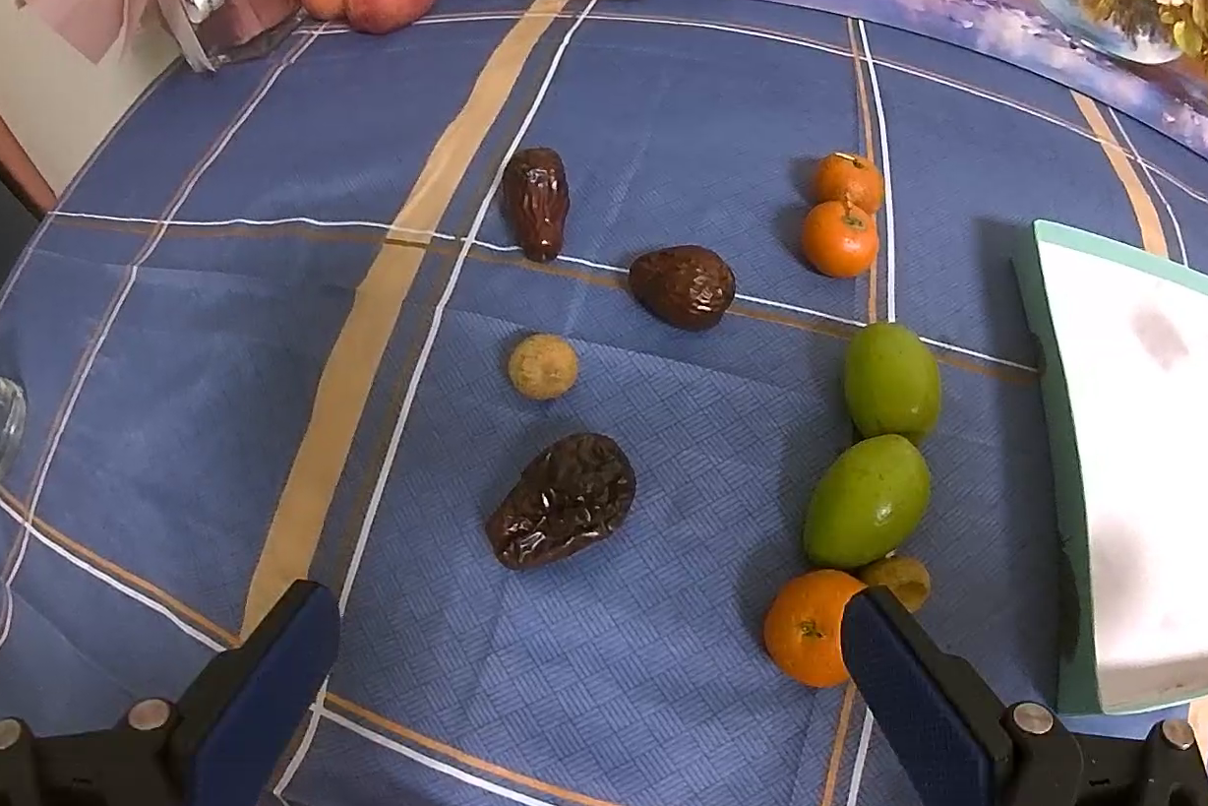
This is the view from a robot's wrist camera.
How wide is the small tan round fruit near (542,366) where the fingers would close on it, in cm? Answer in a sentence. To fit around the small tan round fruit near (542,366), the fingers should spread 2.8 centimeters.
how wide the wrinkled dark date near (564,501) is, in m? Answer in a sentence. To fit around the wrinkled dark date near (564,501), the fingers should spread 0.035 meters.
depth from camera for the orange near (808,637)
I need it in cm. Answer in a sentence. The orange near (808,637) lies at roughly 16.8 centimeters from the camera.
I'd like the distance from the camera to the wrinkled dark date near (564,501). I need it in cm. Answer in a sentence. From the lens, the wrinkled dark date near (564,501) is about 19.8 centimeters away.
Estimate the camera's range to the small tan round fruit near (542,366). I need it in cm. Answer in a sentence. From the lens, the small tan round fruit near (542,366) is about 22.6 centimeters away.
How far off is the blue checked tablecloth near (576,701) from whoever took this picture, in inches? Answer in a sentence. The blue checked tablecloth near (576,701) has a depth from the camera of 7.5 inches.
